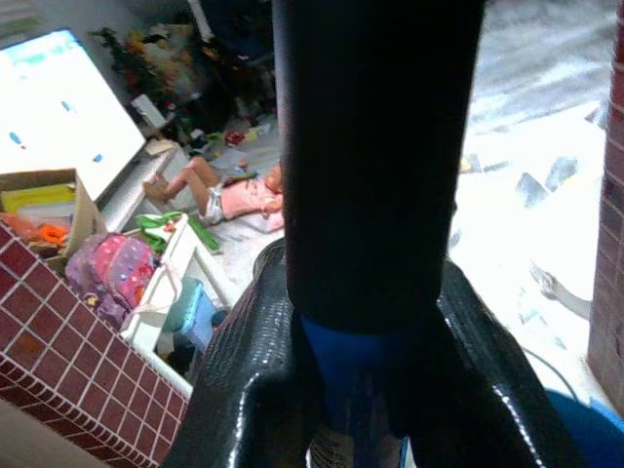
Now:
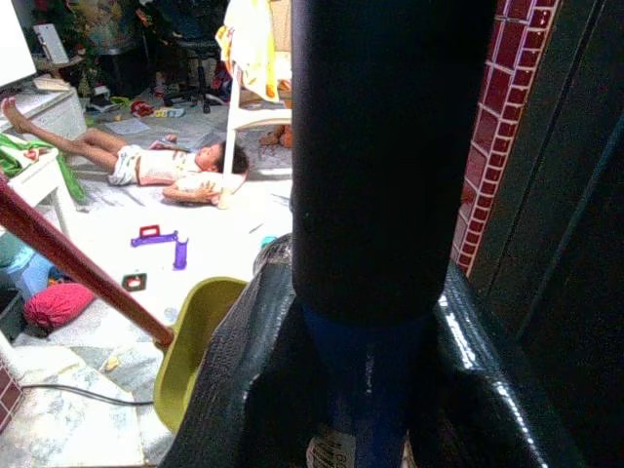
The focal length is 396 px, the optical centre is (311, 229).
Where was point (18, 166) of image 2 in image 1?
[162, 241]
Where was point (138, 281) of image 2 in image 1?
hidden
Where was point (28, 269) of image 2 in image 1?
[196, 325]
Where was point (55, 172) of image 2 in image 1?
[190, 233]
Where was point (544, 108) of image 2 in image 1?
out of view
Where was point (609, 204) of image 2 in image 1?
out of view
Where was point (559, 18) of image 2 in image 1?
out of view
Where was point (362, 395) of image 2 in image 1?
on the gripper
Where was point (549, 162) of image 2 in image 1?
out of view
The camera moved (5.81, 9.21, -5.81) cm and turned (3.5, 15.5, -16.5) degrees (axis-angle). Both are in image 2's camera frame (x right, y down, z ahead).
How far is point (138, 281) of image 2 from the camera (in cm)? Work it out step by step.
Match in image 1: hidden, so can't triangulate
Depth by eye ≈ 124.4 cm
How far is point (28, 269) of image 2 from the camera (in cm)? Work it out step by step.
Match in image 1: (196, 325)
Lens distortion: small
With the camera's turn undone = (196, 325) rotated by (-3.5, -15.5, 16.5) degrees = (33, 307)
Disparity in y = 307 − 269 = 38 px
Pixels from centre = 307 − 229 = 78 px
Depth = (focal length × move down − pixels from centre × move ahead) / disparity = (396 × 9.21 − 78 × (-5.81)) / 38 = (3647.16 − (-453.18)) / 38 = 4100.34 / 38 = 107.9 cm
